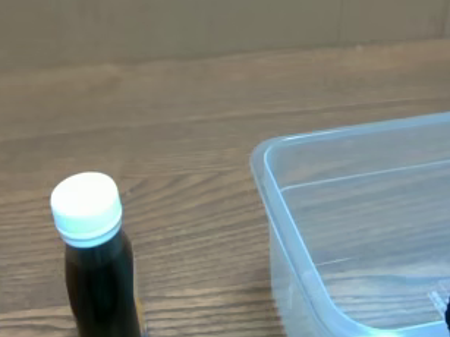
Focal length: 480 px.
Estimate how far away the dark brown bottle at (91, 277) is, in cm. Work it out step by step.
Real span ≈ 3.1 cm
Edge pixels: (66, 283), (133, 270)
Span in pixels = sqrt((133 - 66)^2 + (283 - 270)^2) = 68 px
Depth = focal length * real span / span in pixels = 480 * 3.1 / 68 = 21.9 cm
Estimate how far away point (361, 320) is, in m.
0.28
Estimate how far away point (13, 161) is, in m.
0.43
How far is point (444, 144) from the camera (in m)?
0.29
